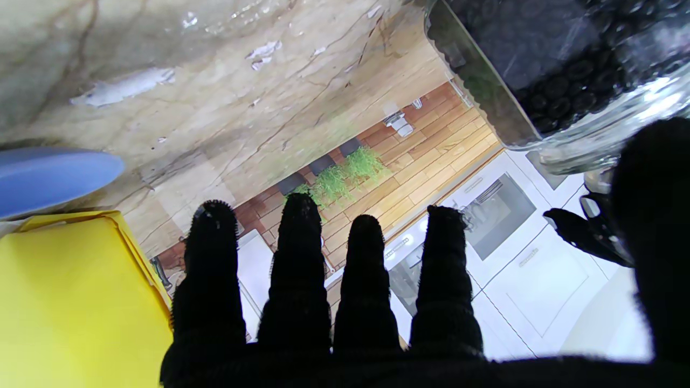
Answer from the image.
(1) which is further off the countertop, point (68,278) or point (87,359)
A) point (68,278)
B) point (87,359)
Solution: B) point (87,359)
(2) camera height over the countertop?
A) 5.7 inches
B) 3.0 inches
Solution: B) 3.0 inches
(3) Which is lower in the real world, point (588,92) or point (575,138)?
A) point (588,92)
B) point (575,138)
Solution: A) point (588,92)
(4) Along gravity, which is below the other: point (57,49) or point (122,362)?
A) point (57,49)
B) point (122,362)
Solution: A) point (57,49)
